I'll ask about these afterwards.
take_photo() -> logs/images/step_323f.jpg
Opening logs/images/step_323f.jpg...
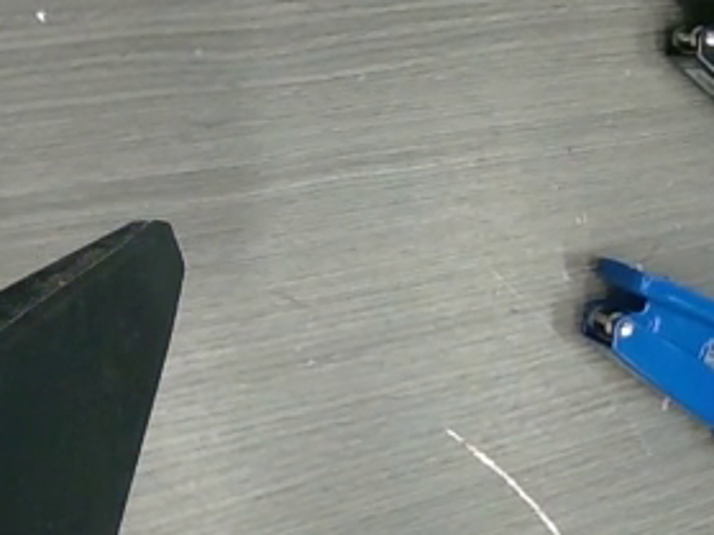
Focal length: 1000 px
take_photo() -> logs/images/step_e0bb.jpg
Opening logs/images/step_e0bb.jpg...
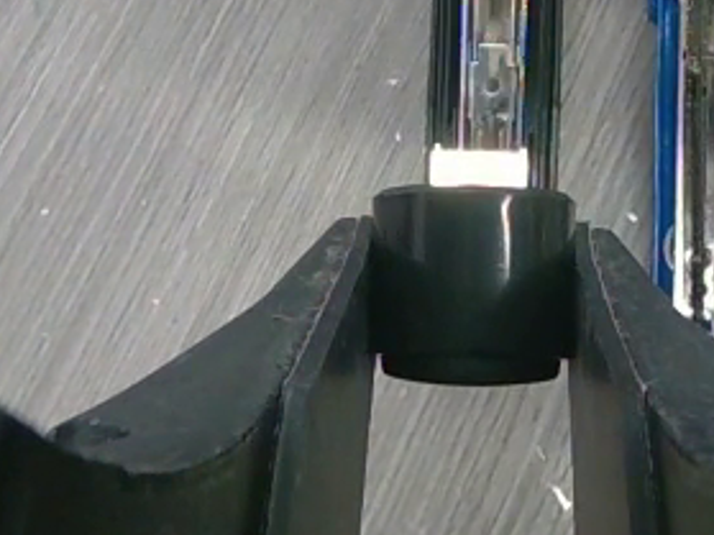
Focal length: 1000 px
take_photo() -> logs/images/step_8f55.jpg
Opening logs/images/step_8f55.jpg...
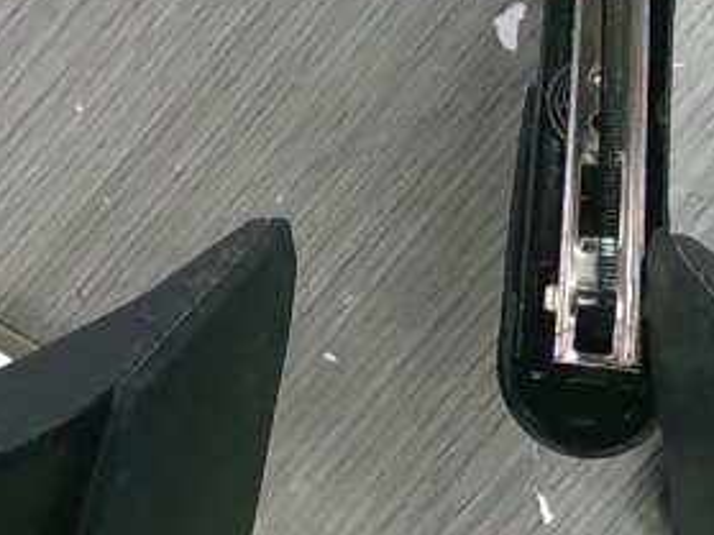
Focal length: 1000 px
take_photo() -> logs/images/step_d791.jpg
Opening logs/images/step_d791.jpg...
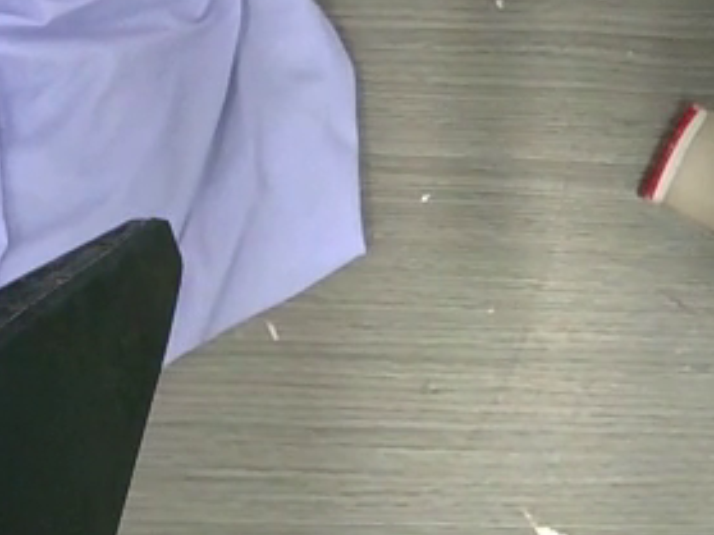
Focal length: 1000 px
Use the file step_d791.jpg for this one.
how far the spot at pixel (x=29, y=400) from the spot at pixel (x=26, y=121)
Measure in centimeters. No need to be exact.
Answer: 22
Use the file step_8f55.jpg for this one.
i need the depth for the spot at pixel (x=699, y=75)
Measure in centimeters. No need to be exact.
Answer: 21
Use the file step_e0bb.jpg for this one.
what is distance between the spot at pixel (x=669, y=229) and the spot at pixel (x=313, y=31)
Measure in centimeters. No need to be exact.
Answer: 14
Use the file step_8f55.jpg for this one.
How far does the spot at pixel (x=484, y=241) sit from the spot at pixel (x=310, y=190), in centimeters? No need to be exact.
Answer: 4
